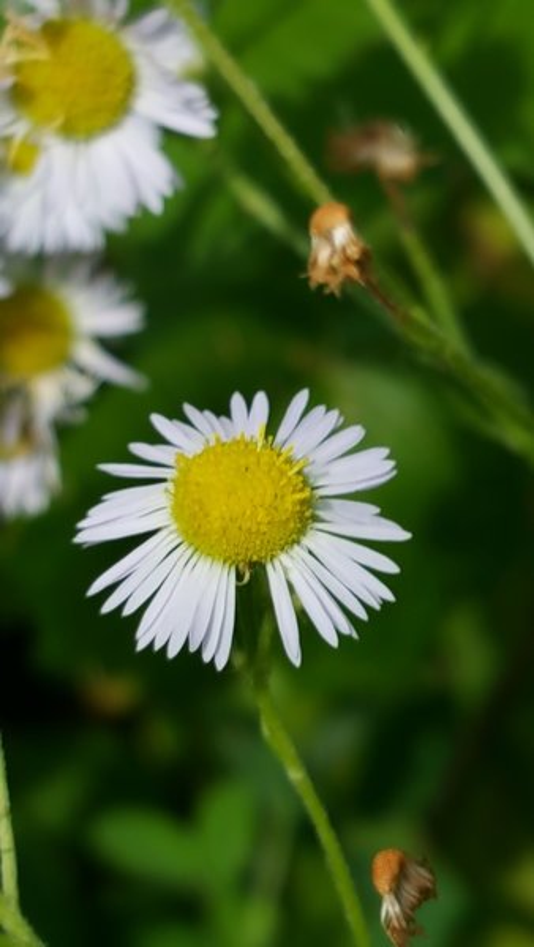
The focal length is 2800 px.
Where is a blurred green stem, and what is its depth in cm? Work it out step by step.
Position in the image: (424, 265)
Endpoints: (379, 175), (462, 348)
Apparent size = √((462 − 379)² + (348 − 175)²) = 192 px
Physical size ≈ 1.3 cm
Depth = focal length × physical size / apparent size = 2800 × 1.3 / 192 = 19.0 cm
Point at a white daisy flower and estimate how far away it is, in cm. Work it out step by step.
Position in the image: (247, 524)
Endpoints: (76, 540), (392, 474)
Apparent size = √((392 − 76)² + (540 − 474)²) = 323 px
Physical size ≈ 1.8 cm
Depth = focal length × physical size / apparent size = 2800 × 1.8 / 323 = 15.6 cm
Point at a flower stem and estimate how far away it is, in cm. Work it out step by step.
Position in the image: (305, 786)
Endpoints: (248, 619), (365, 944)
Apparent size = √((365 − 248)² + (944 − 619)²) = 345 px
Physical size ≈ 1.9 cm
Depth = focal length × physical size / apparent size = 2800 × 1.9 / 345 = 15.4 cm
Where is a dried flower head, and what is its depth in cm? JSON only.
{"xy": [378, 152], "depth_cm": 19.4}
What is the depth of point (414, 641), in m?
0.235
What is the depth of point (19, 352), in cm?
21.6
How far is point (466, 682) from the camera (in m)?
0.247
